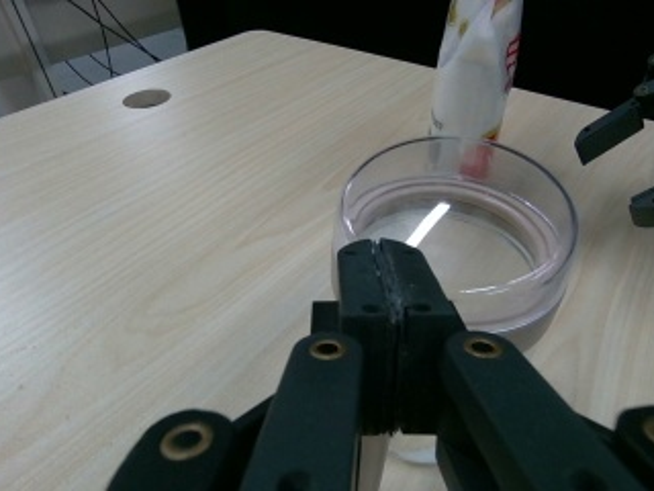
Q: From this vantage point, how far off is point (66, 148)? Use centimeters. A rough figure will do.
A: 39
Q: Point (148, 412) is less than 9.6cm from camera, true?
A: nope
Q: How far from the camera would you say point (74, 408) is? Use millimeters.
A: 210
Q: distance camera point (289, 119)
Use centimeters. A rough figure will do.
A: 43
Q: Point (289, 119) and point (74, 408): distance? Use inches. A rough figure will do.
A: 12
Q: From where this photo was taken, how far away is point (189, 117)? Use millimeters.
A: 431
